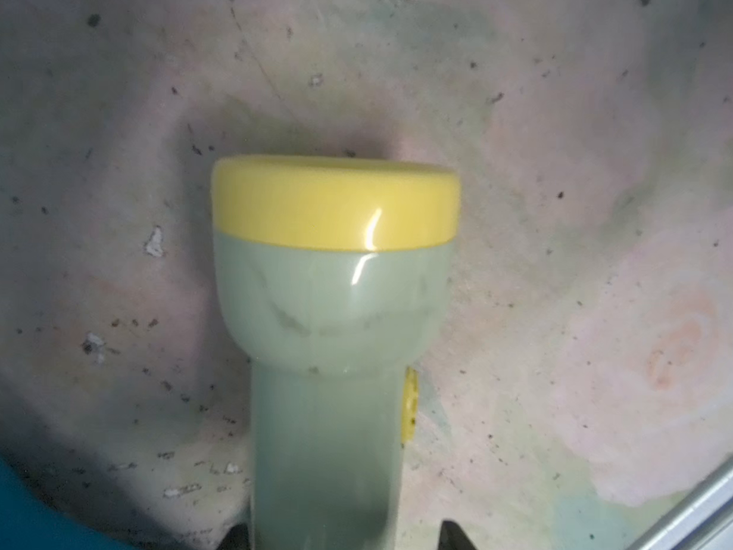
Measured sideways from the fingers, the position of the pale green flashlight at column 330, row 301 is 0.2 cm left.
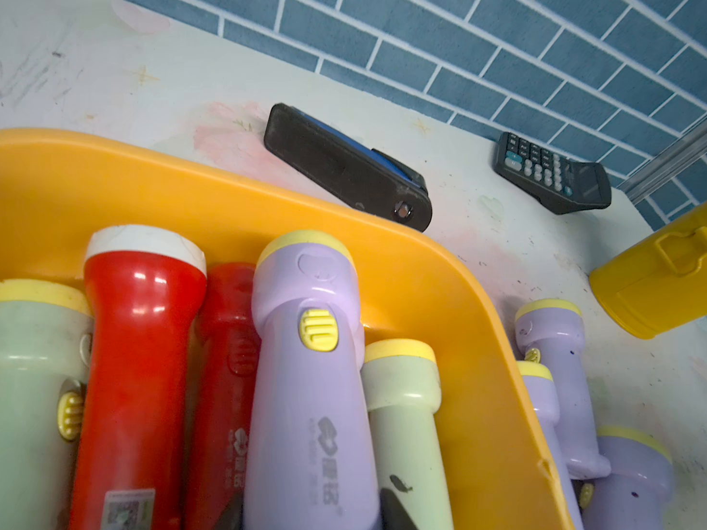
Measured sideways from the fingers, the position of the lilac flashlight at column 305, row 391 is 0.2 cm left.
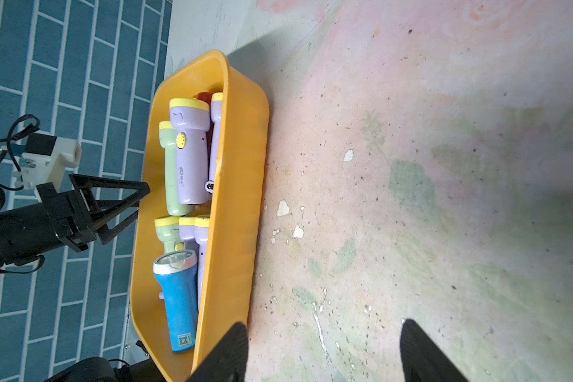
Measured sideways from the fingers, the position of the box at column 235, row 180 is 8.8 cm left.
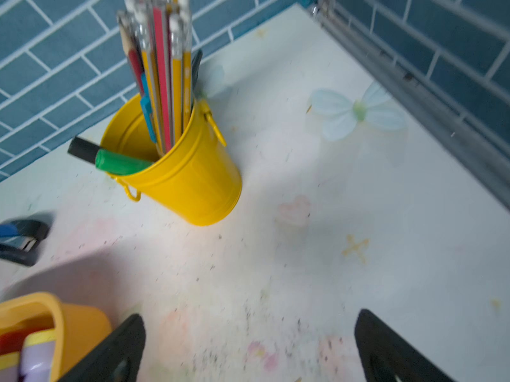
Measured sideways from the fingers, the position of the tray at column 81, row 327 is 15.8 cm left.
